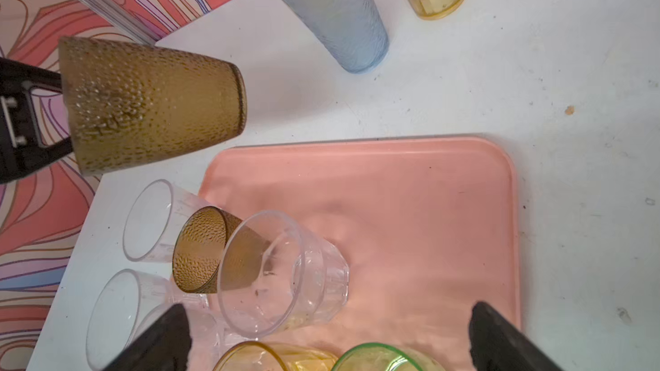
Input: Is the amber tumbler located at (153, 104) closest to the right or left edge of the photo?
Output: Left
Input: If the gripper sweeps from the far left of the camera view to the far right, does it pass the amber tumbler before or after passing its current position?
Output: Before
